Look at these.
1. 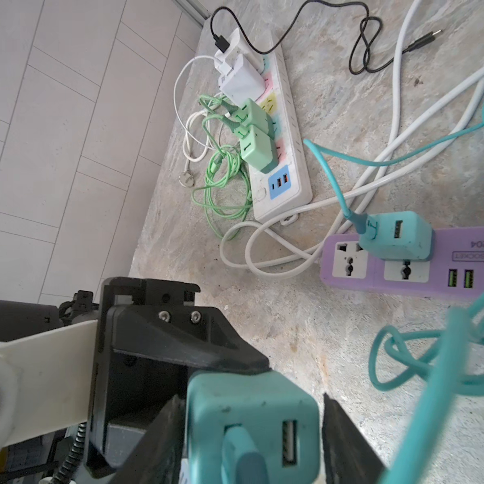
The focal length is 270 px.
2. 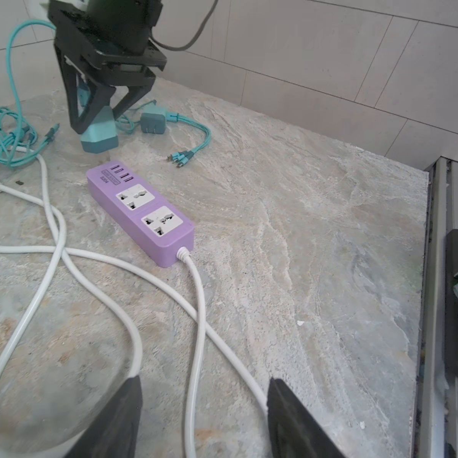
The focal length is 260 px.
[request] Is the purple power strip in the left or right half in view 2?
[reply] left
